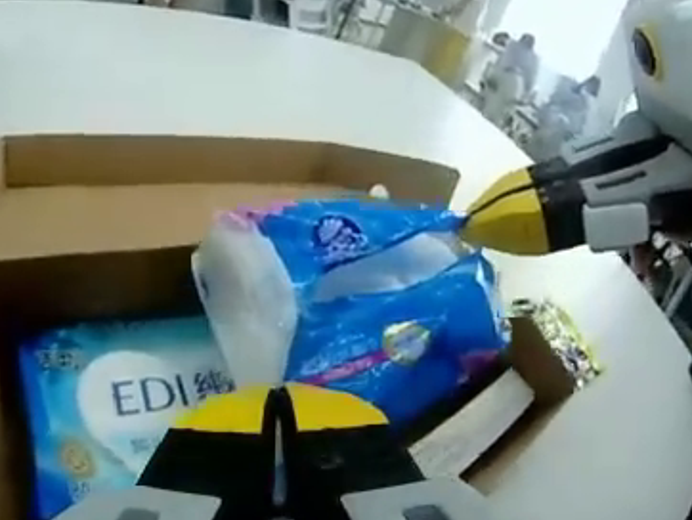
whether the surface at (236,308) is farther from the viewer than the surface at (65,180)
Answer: Nope.
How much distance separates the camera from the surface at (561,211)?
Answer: About 162 millimeters.
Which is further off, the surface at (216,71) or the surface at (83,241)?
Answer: The surface at (216,71).
